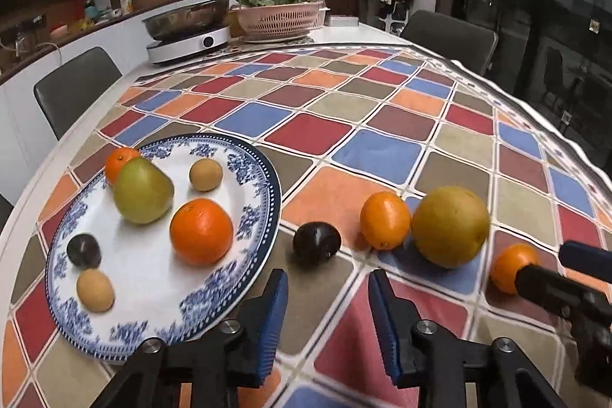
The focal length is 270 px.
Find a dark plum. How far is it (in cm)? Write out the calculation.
Position in the image: (316, 242)
Edge pixels: (293, 252), (337, 231)
Size in the image = sqrt((337 - 293)**2 + (252 - 231)**2) = 49 px
Physical size ~ 2.8 cm
Distance from the camera = focal length * physical size / size in the image = 270 * 2.8 / 49 = 15.4 cm
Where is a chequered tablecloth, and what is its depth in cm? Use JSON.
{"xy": [375, 156], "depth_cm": 23.8}
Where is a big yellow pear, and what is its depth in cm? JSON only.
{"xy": [450, 227], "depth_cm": 13.3}
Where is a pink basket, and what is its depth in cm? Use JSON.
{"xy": [283, 20], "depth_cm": 53.1}
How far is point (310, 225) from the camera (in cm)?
15.4
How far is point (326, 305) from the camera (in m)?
0.142
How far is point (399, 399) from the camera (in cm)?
10.5
